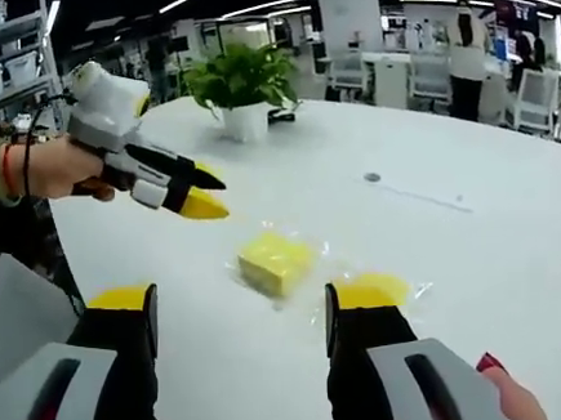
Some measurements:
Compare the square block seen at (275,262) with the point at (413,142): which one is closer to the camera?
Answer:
The square block seen at (275,262).
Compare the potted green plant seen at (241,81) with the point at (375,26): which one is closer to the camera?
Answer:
The potted green plant seen at (241,81).
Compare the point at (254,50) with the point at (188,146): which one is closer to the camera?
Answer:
The point at (254,50).
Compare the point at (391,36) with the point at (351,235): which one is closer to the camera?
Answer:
The point at (351,235).
